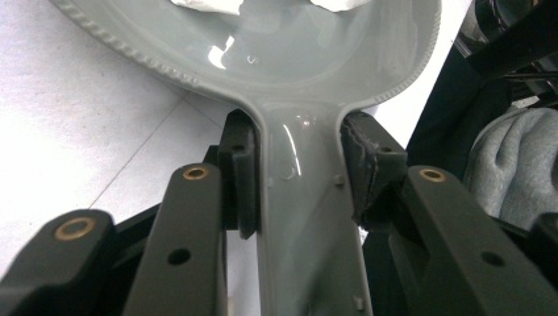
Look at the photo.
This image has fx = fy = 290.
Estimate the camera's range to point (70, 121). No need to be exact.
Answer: 100 mm
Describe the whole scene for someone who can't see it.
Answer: A black two-fingered gripper is closed around the handle of a shiny grey scoop that looks like a dustpan, with some white crumpled pieces in its wide part. Beneath it is a pale surface with a thin line running across it. On the right is a dark, cluttered area with some grey fabric.
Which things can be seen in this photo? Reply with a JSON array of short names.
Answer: ["grey dustpan-like scoop with a handle", "black gripper fingers", "crumpled white pieces", "grey fabric", "light-coloured floor or surface"]
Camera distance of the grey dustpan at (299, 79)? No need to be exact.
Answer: 133 mm
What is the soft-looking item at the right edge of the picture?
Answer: It is a piece of grey fabric, bunched up.
